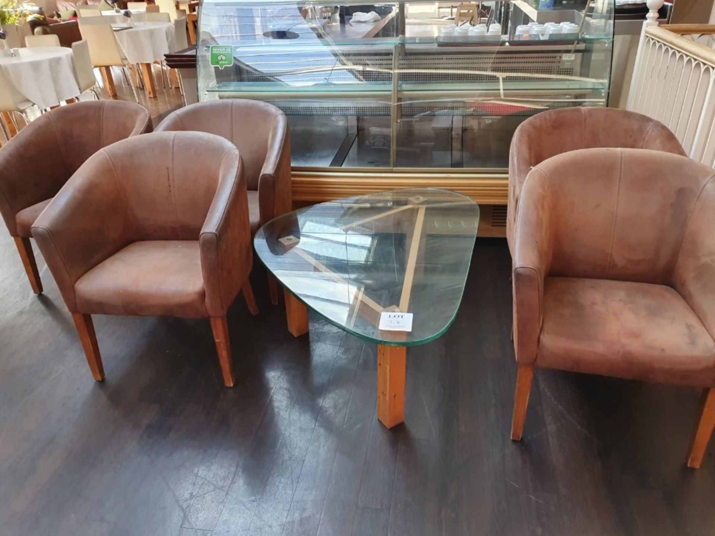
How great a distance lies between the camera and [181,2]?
909 centimetres

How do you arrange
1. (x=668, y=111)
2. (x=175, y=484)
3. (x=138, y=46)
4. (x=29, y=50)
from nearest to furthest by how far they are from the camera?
1. (x=175, y=484)
2. (x=668, y=111)
3. (x=29, y=50)
4. (x=138, y=46)

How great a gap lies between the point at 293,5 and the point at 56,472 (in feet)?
7.92

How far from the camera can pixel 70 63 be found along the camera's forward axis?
15.5 ft

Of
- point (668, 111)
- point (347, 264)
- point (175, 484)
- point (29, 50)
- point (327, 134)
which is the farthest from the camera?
point (29, 50)

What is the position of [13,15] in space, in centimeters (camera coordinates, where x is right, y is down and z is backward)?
(-321, -236, -475)

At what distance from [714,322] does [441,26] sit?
1.91 meters

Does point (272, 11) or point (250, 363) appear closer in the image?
point (250, 363)

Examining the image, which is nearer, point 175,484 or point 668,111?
point 175,484

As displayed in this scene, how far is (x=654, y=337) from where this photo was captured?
1.50 m

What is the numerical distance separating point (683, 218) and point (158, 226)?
6.58ft

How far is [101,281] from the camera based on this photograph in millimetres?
1890

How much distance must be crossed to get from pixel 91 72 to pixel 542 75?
15.5 ft

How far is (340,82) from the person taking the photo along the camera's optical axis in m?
2.66

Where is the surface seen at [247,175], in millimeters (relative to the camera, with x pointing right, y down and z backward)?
(-571, -480, -2650)

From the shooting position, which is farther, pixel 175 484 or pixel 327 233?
pixel 327 233

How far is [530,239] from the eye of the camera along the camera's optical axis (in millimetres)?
1577

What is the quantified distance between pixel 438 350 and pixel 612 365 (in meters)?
0.79

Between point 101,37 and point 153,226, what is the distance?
519 centimetres

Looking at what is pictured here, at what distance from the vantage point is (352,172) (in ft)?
9.19

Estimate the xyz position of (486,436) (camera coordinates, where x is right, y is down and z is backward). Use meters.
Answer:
(0.45, 0.58, -1.76)

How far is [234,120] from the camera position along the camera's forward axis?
2.61 meters

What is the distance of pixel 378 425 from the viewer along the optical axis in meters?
1.82
